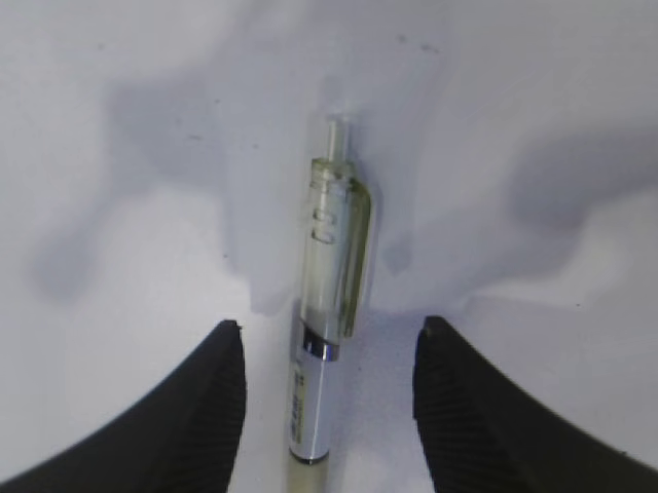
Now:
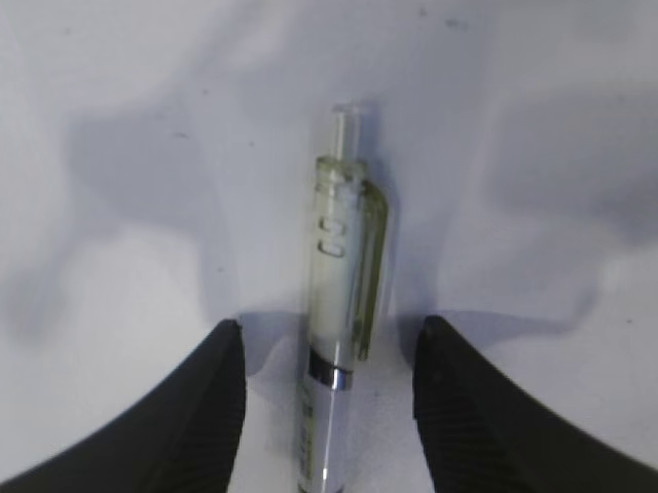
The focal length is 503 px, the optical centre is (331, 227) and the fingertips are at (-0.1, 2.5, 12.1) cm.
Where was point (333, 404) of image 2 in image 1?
[322, 374]
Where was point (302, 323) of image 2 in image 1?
[296, 301]
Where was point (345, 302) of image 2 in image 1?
[334, 284]
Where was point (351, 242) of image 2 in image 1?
[339, 232]
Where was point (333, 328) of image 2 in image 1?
[323, 306]
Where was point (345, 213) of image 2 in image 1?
[335, 206]
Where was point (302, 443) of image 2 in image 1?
[294, 409]
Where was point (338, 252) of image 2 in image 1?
[329, 239]
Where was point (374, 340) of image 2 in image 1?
[358, 319]
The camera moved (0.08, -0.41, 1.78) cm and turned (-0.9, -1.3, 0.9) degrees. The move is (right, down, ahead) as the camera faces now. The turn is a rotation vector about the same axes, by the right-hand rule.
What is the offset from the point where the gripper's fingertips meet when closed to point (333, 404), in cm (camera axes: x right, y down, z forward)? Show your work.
Match in image 1: (322, 374)
Lens distortion: small
Corrected for the turn = (322, 374) rotated by (0.9, 1.3, -0.9) degrees = (336, 365)
Shift in y = 365 - 404 = -39 px
Pixels from centre = 365 - 227 = 138 px
Depth = (focal length * move down - pixels from centre * move ahead) / shift = (503 * (-0.41) - 138 * 1.78) / (-39) = (-206.23 - 245.64) / (-39) = -451.87 / (-39) = 11.6 cm
Right of the camera = (x - centre x) * depth / focal length = (333 - 331) * 11.6 / 503 = 0.0 cm
Down from the camera = (y - centre y) * depth / focal length = (404 - 227) * 11.6 / 503 = 4.1 cm
From the fingertips = (right, down, depth) - fingertips = (0.0, 4.1, 11.6) - (-0.1, 2.5, 12.1) = (0.1, 1.6, -0.5) cm
Between the fingers? maybe
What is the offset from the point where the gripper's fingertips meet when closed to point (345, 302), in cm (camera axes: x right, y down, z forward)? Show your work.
Match in image 1: (334, 284)
Lens distortion: small
Corrected for the turn = (334, 284) rotated by (0.9, 1.3, -0.9) degrees = (346, 276)
Shift in y = 276 - 302 = -26 px
Pixels from centre = 276 - 227 = 49 px
Depth = (focal length * move down - pixels from centre * move ahead) / shift = (503 * (-0.41) - 49 * 1.78) / (-26) = (-206.23 - 87.22) / (-26) = -293.45 / (-26) = 11.3 cm
Right of the camera = (x - centre x) * depth / focal length = (345 - 331) * 11.3 / 503 = 0.3 cm
Down from the camera = (y - centre y) * depth / focal length = (302 - 227) * 11.3 / 503 = 1.7 cm
From the fingertips = (right, down, depth) - fingertips = (0.3, 1.7, 11.3) - (-0.1, 2.5, 12.1) = (0.4, -0.8, -0.8) cm
Between the fingers? maybe
